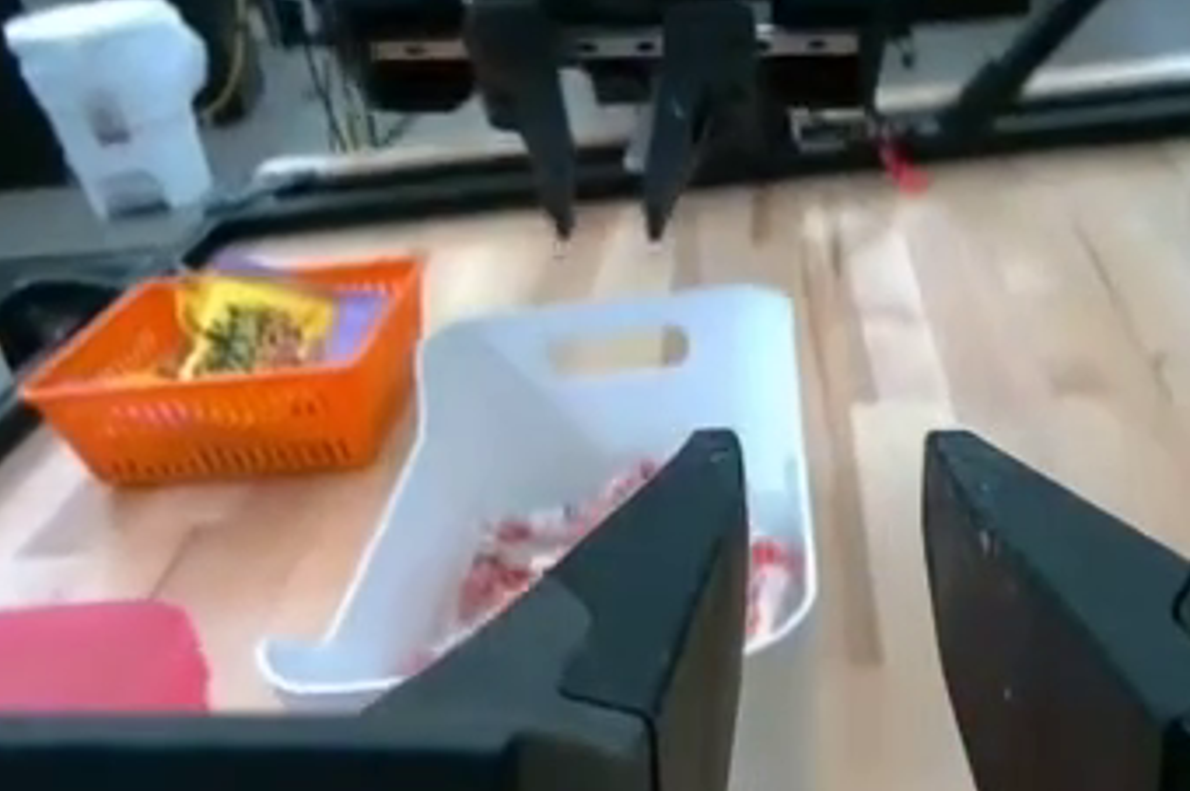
Need the yellow packet located at (260, 323)'s length. Answer in millimetres. Leave out the unit.
61
Could a parallel gripper set to 17 mm close around the yellow packet located at (260, 323)? Return a boolean.
False
